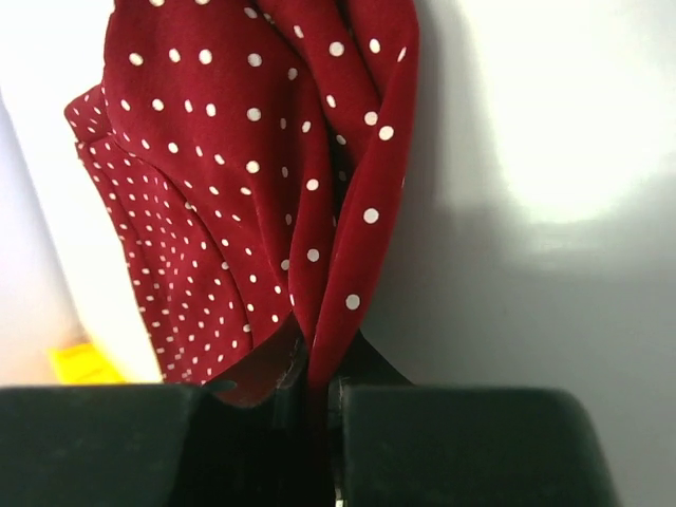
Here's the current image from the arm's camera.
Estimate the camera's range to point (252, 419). 4.5 cm.
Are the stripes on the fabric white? The fabric doesn't have stripes; it has white polka dots.
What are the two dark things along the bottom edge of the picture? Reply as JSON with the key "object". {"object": "gripper fingers"}
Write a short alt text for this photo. A robot gripper pinches a piece of dotted fabric above a shiny pale surface.
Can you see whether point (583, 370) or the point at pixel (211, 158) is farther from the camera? The point at pixel (211, 158).
